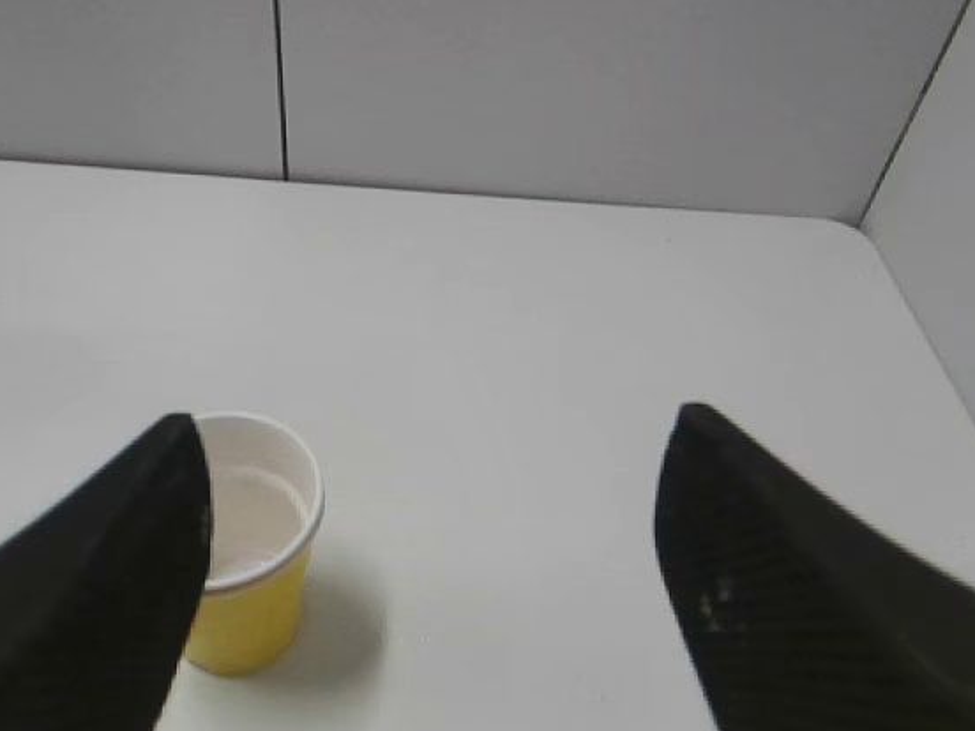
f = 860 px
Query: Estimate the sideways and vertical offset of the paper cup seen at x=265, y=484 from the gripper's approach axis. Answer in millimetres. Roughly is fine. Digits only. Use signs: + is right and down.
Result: (-61, 119)
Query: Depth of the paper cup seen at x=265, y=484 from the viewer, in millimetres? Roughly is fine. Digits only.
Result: 318
